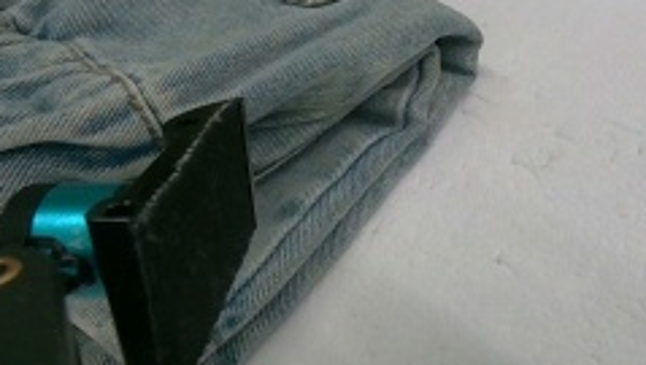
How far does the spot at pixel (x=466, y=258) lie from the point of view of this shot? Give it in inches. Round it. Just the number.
7

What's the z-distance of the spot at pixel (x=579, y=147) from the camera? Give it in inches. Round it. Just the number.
7

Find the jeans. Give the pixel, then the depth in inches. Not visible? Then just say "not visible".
(x=109, y=87), 6 inches

